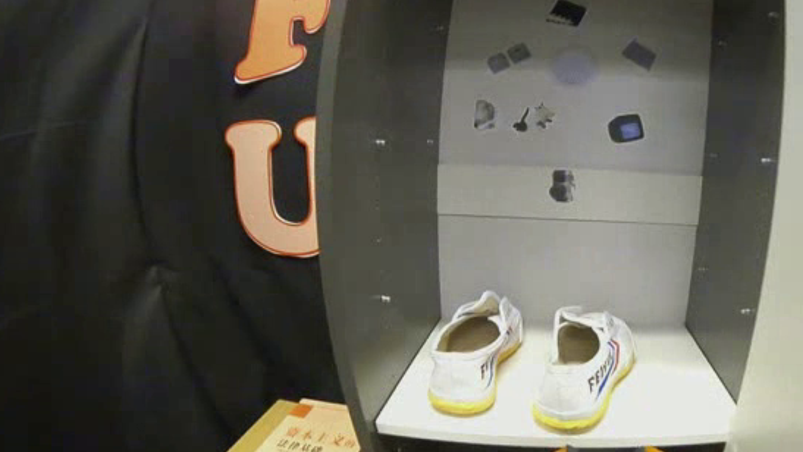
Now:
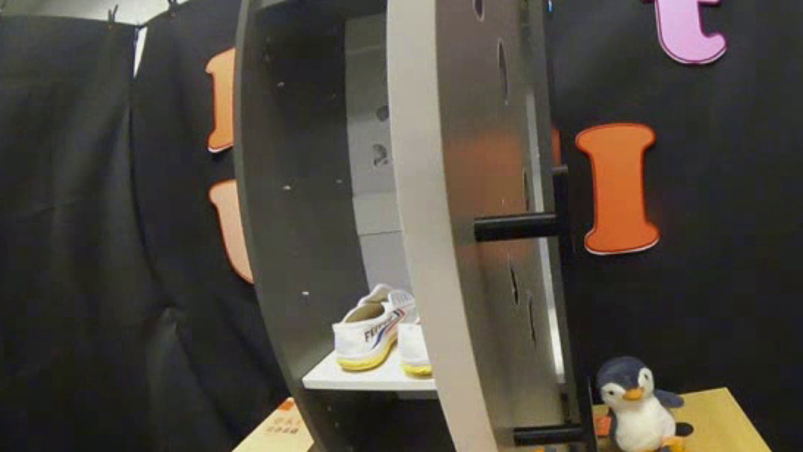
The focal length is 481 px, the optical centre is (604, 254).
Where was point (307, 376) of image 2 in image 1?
[385, 413]
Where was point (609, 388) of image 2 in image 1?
hidden
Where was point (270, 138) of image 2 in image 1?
[370, 68]
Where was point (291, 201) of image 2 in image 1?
[380, 159]
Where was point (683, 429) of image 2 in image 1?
out of view
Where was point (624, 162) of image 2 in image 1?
hidden
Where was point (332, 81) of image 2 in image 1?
[441, 9]
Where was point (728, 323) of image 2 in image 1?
out of view
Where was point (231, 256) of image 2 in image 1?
[243, 212]
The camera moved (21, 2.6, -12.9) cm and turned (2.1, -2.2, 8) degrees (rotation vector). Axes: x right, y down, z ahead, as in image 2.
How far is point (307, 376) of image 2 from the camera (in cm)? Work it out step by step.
Same point in image 1: (385, 413)
Lens distortion: too large to triangulate
Estimated depth ≈ 49.2 cm
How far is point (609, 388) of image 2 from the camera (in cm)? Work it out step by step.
Same point in image 1: hidden, so can't triangulate
Estimated depth ≈ 74.1 cm
